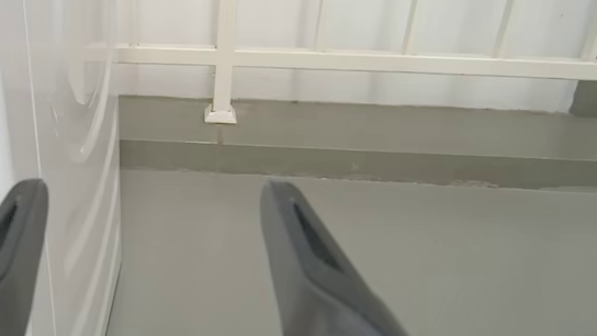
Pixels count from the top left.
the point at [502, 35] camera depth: 1.320 meters
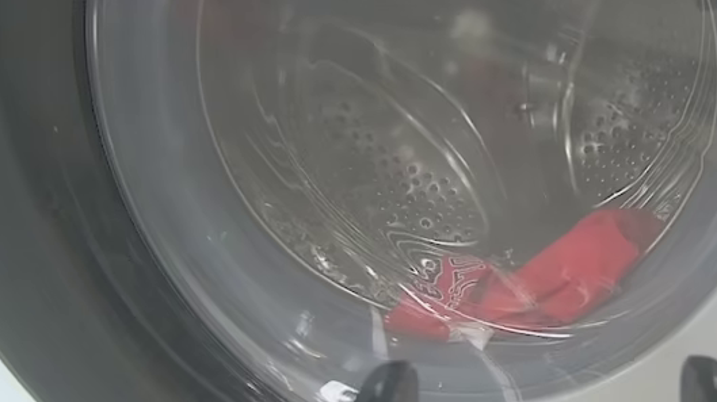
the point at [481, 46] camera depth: 0.355 meters
